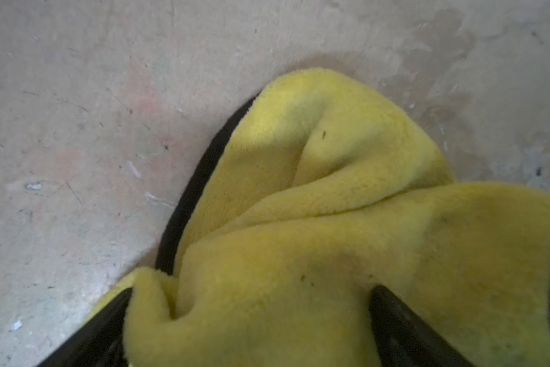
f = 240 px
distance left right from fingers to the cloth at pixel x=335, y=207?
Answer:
2.9 centimetres right, approximately.
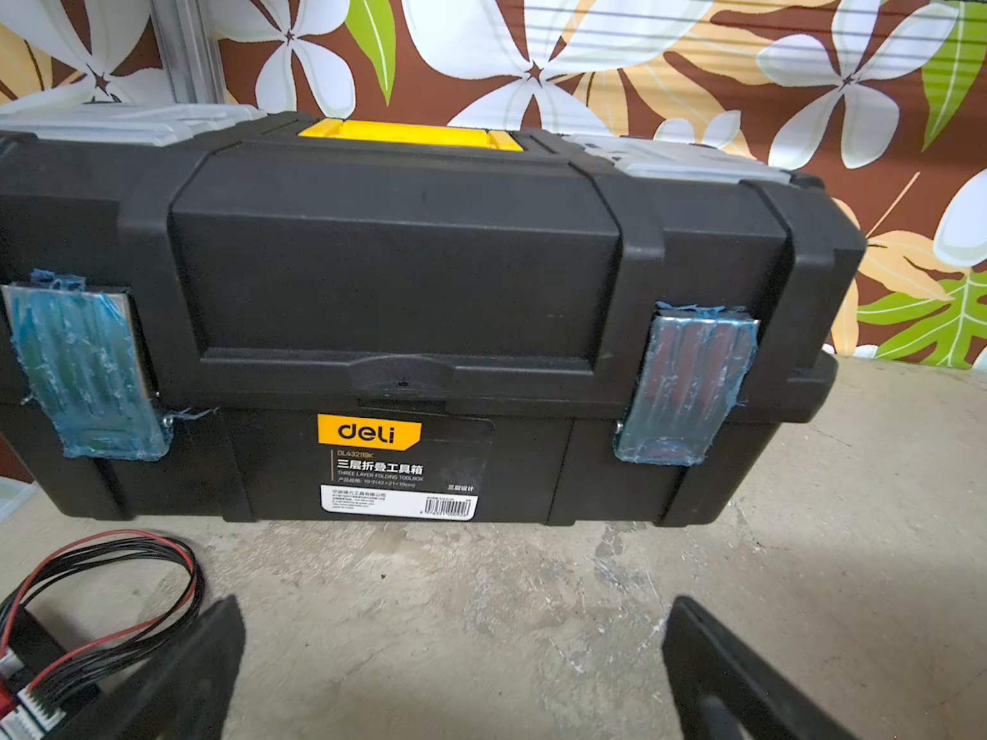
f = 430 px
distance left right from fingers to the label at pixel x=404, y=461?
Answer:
2.7 centimetres left, approximately.
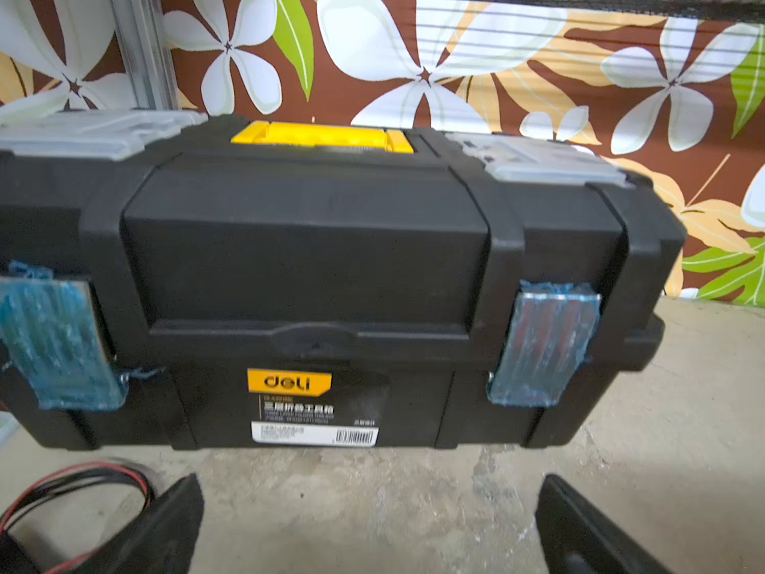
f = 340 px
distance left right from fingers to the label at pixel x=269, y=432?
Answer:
7.0 centimetres left, approximately.
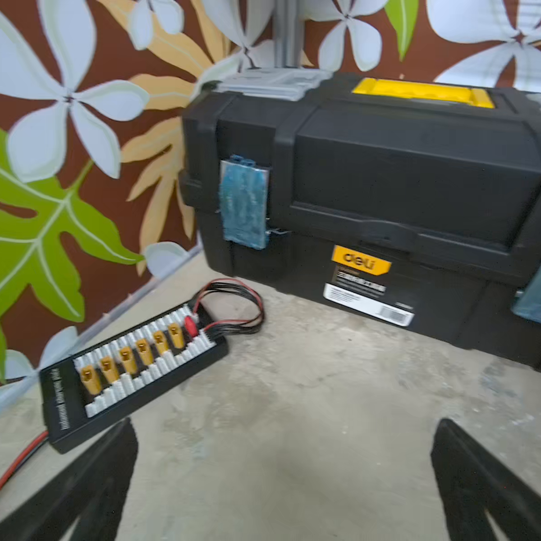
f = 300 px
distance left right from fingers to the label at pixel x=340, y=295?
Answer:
5.3 centimetres right, approximately.
